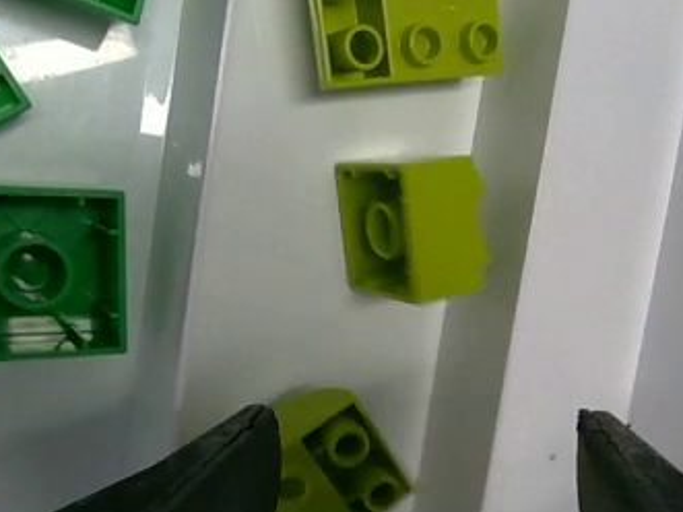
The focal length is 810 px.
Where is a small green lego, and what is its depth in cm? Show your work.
Location: (27, 257)
Opposite edges: (27, 189), (33, 356)
Size in the image = √((33 − 27)² + (356 − 189)²) = 167 px
Real size ≈ 3.1 cm
Distance from the camera = focal length × real size ÷ size in the image = 810 × 3.1 ÷ 167 = 15.0 cm
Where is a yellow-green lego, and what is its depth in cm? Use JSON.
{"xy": [343, 477], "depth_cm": 19.7}
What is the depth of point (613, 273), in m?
0.258
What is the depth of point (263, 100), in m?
0.187
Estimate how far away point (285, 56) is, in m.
0.187
